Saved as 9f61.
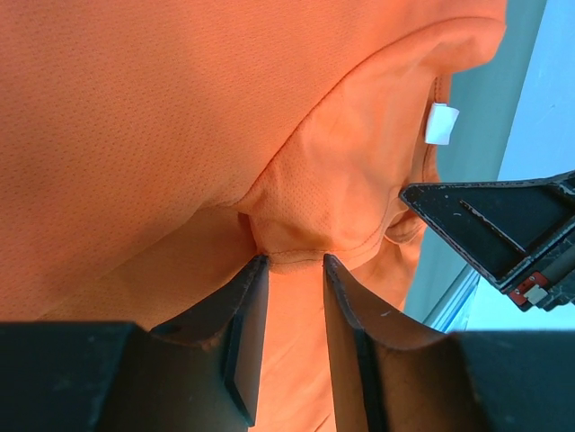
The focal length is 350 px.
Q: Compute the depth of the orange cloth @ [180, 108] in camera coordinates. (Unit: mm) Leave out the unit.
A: 97
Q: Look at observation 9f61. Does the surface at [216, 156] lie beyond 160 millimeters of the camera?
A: No
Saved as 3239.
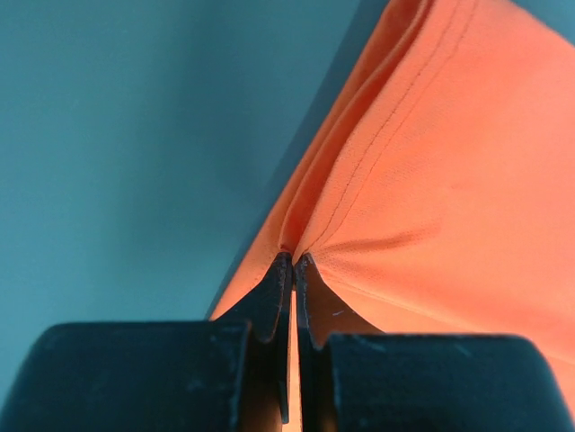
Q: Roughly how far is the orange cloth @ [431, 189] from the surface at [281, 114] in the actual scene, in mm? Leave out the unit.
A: 70
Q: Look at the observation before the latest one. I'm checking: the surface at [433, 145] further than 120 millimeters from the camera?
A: Yes
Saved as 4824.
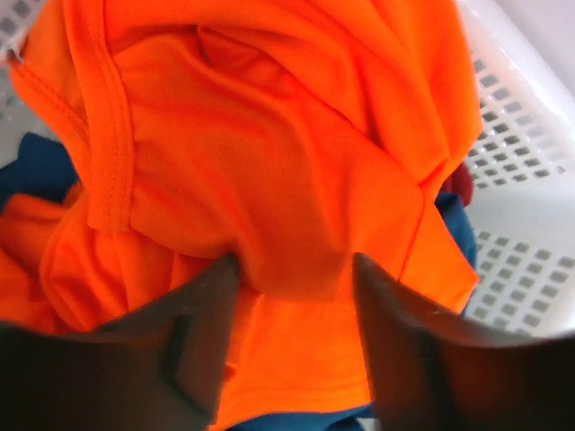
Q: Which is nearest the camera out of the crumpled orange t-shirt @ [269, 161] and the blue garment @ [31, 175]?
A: crumpled orange t-shirt
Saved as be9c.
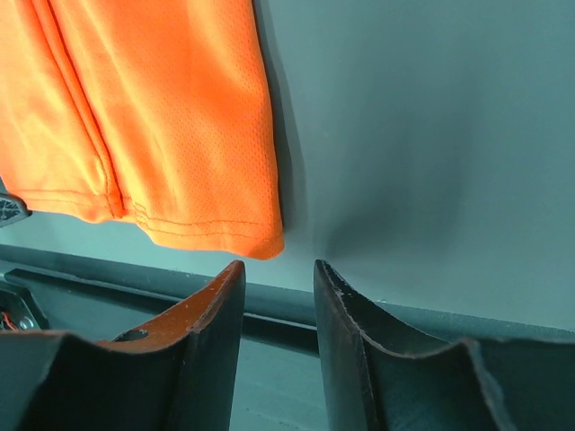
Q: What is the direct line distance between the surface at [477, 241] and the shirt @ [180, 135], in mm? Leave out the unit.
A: 116
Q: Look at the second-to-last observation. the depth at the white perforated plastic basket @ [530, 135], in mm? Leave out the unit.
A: 202
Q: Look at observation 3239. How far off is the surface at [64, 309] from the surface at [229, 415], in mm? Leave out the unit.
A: 162
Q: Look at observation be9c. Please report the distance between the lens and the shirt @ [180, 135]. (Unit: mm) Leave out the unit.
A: 140
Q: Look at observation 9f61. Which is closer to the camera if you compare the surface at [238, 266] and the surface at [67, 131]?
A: surface at [67, 131]
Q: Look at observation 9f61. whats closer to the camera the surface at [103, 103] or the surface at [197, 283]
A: surface at [103, 103]
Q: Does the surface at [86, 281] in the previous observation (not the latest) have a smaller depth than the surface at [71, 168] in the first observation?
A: No
